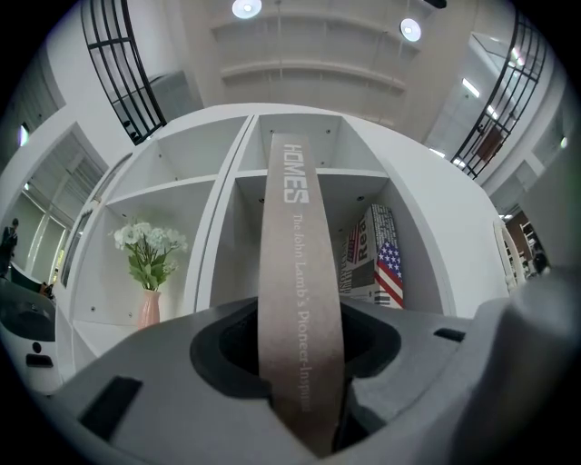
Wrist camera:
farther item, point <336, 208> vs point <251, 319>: point <336, 208>
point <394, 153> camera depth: 67 centimetres
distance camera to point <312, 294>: 7 centimetres
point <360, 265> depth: 21 centimetres
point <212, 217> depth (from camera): 16 centimetres
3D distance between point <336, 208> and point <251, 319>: 24 centimetres
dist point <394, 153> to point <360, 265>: 87 centimetres
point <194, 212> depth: 25 centimetres
